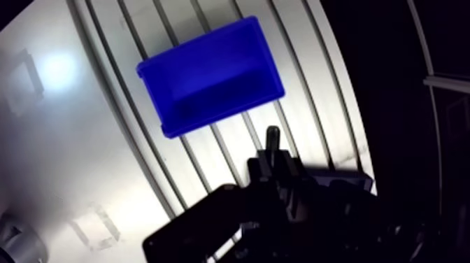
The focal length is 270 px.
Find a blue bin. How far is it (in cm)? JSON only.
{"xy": [211, 77], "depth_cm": 37.8}
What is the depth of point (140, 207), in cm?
42.5
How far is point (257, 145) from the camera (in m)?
0.414
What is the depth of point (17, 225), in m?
0.418
